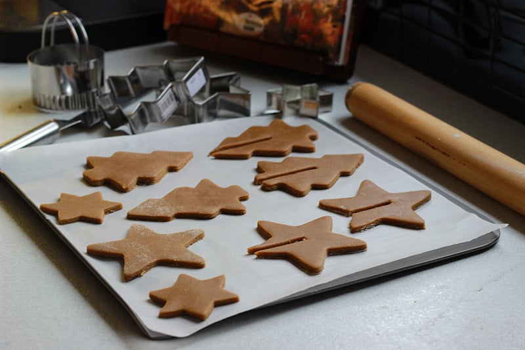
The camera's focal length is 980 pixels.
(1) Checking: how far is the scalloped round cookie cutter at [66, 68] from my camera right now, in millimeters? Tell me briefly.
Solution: I'd say 773 mm.
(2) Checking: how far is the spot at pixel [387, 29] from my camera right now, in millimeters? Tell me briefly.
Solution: I'd say 938 mm.
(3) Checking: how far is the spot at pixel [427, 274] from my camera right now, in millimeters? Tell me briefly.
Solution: I'd say 609 mm.
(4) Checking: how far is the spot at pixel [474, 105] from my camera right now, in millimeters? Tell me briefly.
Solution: I'd say 828 mm.
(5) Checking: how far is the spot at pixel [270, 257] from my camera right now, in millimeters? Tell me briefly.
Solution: I'd say 610 mm.
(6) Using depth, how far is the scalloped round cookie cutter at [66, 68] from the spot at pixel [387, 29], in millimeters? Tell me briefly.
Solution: Around 326 mm.
